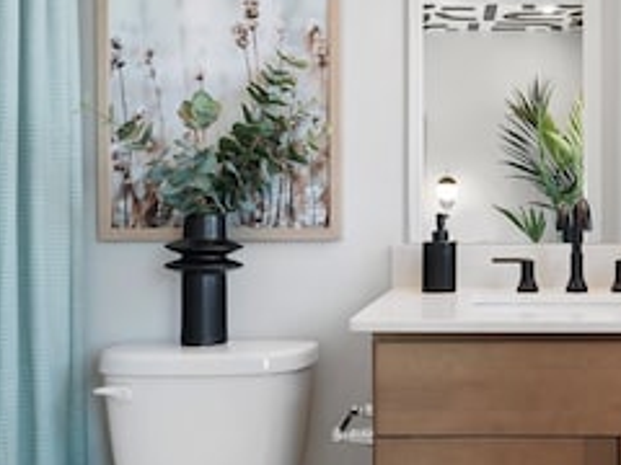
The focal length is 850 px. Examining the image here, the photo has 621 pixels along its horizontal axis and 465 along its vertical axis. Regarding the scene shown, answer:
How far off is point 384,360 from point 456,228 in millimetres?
695

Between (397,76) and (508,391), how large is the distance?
3.06ft

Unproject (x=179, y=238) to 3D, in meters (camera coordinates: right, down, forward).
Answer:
(-0.29, 0.01, 2.06)

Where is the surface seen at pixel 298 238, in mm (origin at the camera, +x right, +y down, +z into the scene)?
(-19, 14, 2021)

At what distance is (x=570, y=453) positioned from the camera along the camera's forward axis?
1.28 metres

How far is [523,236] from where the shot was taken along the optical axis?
6.35ft

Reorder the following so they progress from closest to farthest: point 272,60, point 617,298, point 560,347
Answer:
point 560,347, point 617,298, point 272,60

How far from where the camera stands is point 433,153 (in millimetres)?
1962

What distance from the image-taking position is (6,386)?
5.73 feet

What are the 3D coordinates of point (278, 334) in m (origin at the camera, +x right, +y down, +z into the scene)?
(-0.07, 0.24, 2.04)

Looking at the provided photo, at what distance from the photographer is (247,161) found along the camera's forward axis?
6.49 feet

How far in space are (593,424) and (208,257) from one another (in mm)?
945

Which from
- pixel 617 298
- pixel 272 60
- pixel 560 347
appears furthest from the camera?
pixel 272 60

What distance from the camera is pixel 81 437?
1.99m

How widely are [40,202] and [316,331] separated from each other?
66cm

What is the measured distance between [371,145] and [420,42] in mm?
268

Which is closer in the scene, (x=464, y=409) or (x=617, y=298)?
(x=464, y=409)

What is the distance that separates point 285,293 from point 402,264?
0.28m

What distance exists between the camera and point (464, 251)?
196cm

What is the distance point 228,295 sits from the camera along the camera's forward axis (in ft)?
6.75

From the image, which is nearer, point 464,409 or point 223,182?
point 464,409

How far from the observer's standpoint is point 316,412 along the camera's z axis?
2028 mm

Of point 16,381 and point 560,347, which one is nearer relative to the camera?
point 560,347
